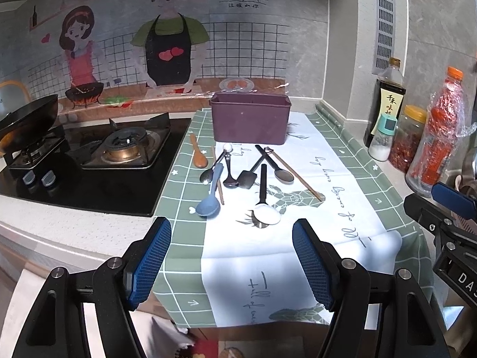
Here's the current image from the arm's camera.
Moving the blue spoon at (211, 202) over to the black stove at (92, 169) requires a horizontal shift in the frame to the left.
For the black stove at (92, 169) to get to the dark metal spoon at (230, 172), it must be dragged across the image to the right.
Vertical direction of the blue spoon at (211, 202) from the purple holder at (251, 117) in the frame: down
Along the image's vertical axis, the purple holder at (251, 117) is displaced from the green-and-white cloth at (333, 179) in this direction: up.
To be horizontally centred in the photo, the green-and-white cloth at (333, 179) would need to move left.
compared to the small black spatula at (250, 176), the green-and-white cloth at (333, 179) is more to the right in this shot.
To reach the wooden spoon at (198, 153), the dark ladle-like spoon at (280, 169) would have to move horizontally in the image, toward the left.
